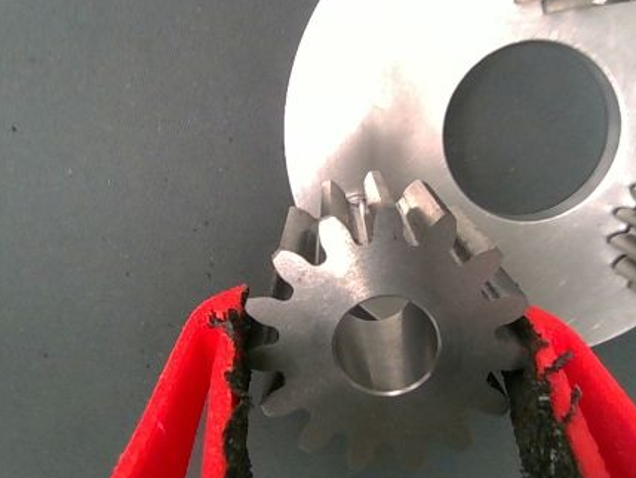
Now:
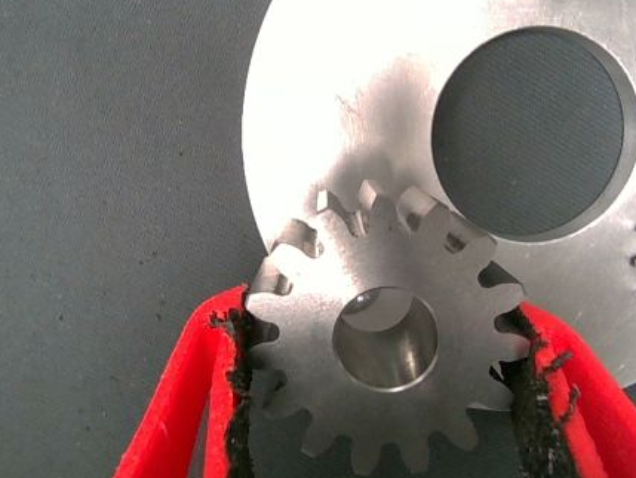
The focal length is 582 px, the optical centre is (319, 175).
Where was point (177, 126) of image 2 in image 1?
[228, 117]
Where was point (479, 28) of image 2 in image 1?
[488, 40]
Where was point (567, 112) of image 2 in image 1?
[559, 111]
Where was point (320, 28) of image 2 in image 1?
[353, 38]
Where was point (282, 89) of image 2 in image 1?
[319, 89]
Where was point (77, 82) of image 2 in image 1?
[145, 77]
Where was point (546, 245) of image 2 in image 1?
[536, 224]
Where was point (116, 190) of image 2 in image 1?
[175, 169]
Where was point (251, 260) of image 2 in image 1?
hidden
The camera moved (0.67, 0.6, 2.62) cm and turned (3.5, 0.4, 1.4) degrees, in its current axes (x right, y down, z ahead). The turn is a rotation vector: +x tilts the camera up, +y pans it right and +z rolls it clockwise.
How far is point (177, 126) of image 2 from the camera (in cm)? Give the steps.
Match in image 1: (228, 117)
Lens distortion: small
Without the rotation = (228, 117) rotated by (-3.5, -0.4, -1.4) degrees = (223, 155)
Disparity in x = 223 - 177 = 46 px
Pixels from centre = 223 - 319 = -96 px
Depth = (focal length * move right - pixels from centre * move ahead) / disparity = (582 * 0.67 - (-96) * 2.62) / 46 = (389.94 - (-251.52)) / 46 = 641.46 / 46 = 13.9 cm
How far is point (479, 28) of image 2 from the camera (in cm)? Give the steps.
Match in image 1: (488, 40)
Lens distortion: small
Without the rotation = (488, 40) rotated by (-3.5, -0.4, -1.4) degrees = (479, 73)
Disparity in y = 73 - 28 = 45 px
Pixels from centre = 73 - 175 = -102 px
Depth = (focal length * move down - pixels from centre * move ahead) / disparity = (582 * 0.6 - (-102) * 2.62) / 45 = (349.2 - (-267.24)) / 45 = 616.44 / 45 = 13.7 cm
